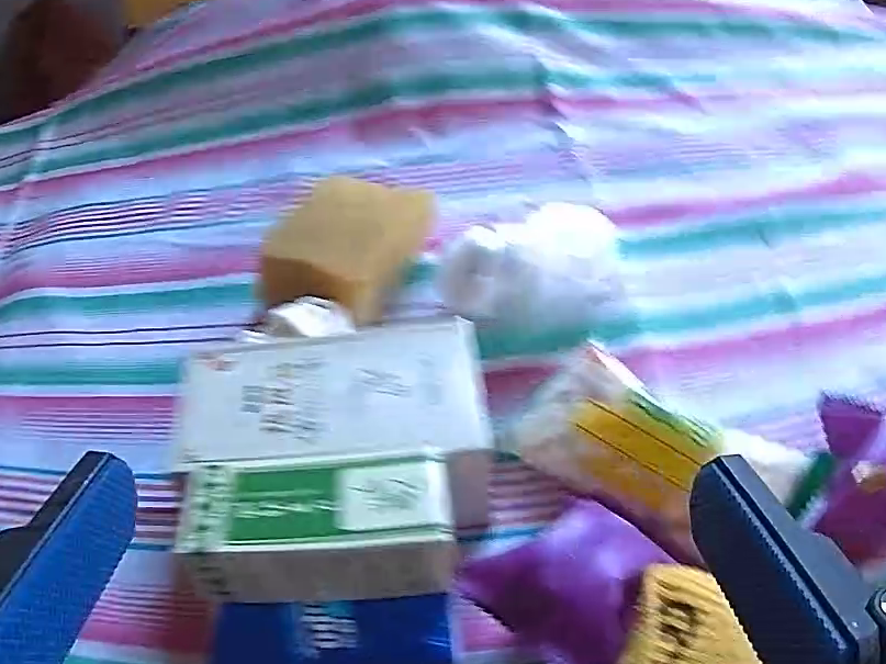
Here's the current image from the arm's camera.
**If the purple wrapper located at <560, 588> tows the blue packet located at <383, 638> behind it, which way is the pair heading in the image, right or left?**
right

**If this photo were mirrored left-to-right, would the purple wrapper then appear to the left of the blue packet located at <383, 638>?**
yes

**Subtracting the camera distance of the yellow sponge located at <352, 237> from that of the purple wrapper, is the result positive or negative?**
negative

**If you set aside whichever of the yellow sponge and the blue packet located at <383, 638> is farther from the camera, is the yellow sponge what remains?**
no

